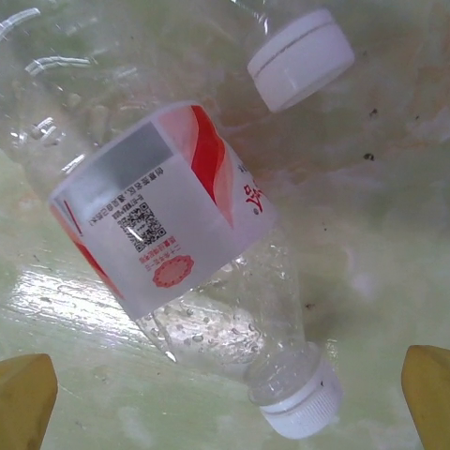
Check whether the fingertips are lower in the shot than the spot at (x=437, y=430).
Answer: no
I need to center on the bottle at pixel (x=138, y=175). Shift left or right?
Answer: left
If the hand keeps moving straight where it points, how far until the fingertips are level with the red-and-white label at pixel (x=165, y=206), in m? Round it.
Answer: 0.03
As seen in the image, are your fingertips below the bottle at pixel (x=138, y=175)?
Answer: yes
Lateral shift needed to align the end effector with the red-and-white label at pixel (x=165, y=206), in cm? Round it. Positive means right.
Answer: -2
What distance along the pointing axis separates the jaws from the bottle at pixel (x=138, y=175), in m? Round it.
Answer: 0.03
